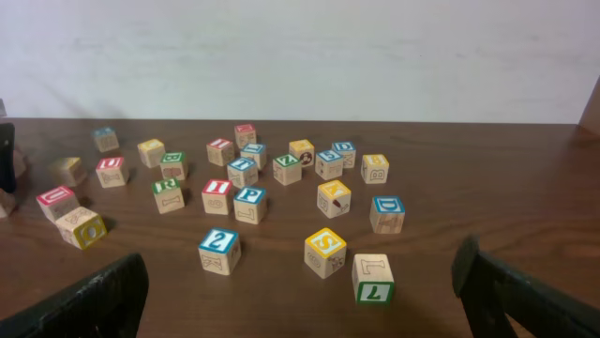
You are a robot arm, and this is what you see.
would the yellow-faced cube seen at column 323, row 244 be more than 1 inch across
A: Yes
B: No
A
Quick one: depth of the green-faced cube seen at column 371, row 271?
A: 68 inches
B: 10 inches
C: 36 inches
D: 19 inches
B
Where along the depth axis is the yellow-faced cube seen at column 323, row 244, counting from the camera?
A: 11 inches
B: 46 inches
C: 23 inches
A
